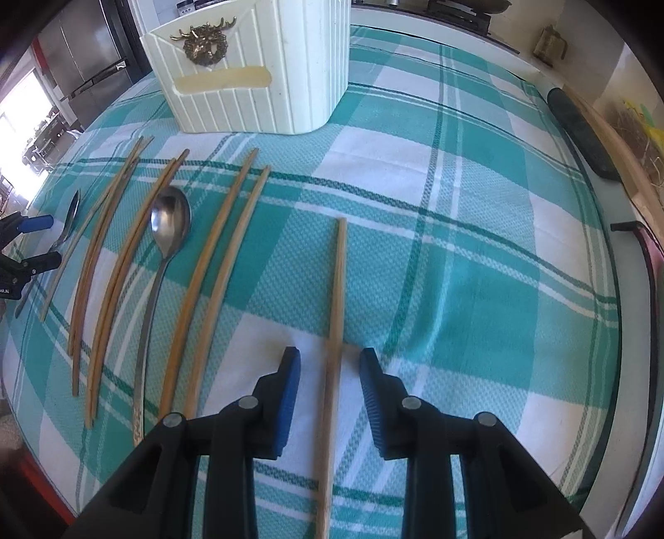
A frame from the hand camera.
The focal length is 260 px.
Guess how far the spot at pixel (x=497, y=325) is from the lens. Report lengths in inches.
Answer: Maybe 5.0 inches.
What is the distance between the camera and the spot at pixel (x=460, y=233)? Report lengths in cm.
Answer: Its depth is about 14.7 centimeters.
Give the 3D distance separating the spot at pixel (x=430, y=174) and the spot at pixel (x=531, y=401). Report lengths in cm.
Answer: I get 17.3 centimeters.
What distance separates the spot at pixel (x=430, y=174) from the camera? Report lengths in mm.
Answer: 165 millimeters from the camera.
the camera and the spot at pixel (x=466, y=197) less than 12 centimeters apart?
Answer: No.
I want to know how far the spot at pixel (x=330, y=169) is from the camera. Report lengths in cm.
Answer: Estimated at 16.6 centimeters.
